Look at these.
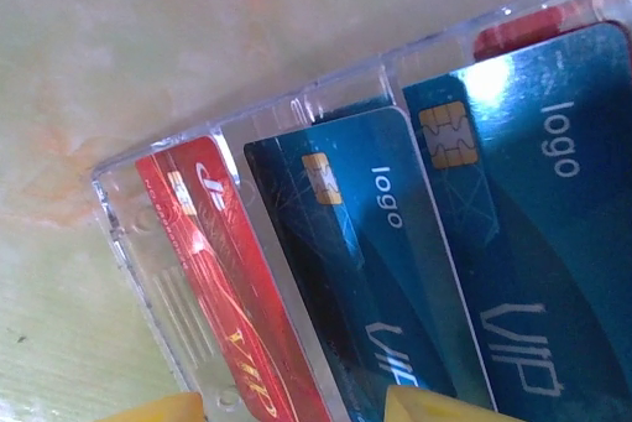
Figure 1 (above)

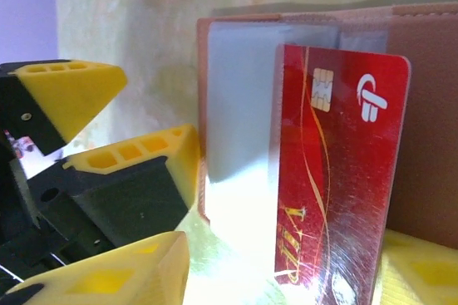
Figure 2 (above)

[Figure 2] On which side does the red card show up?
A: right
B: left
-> A: right
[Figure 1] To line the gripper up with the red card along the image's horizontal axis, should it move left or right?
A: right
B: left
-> B: left
